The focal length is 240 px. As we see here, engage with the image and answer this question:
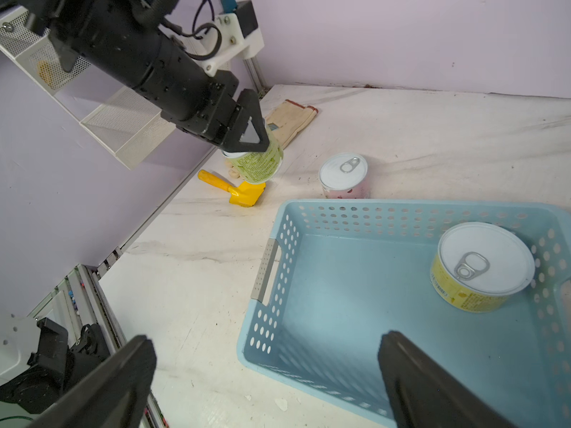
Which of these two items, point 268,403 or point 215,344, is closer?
point 268,403

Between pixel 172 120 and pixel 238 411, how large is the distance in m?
0.345

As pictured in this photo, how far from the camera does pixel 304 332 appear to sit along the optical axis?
0.337m

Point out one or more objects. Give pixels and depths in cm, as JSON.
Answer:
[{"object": "yellow can", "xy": [483, 267], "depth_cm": 26.3}]

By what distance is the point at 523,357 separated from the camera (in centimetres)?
26.5

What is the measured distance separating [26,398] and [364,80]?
0.782 m

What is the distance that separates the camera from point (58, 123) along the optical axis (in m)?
0.453

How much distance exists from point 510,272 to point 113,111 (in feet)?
2.223

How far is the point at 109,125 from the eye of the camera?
47.2cm

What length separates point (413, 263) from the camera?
0.342m

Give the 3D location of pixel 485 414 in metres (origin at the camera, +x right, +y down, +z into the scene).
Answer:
(0.047, 0.044, 0.062)

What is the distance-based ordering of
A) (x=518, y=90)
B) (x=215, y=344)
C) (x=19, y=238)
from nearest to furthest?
(x=215, y=344), (x=518, y=90), (x=19, y=238)

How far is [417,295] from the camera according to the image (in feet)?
1.054

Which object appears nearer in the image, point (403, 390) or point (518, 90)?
point (403, 390)

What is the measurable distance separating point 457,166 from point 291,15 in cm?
47.5

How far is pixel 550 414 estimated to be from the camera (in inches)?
9.44

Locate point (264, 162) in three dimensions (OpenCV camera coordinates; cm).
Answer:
(-3.0, -6.7, 32.9)

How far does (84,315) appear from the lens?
0.481 metres
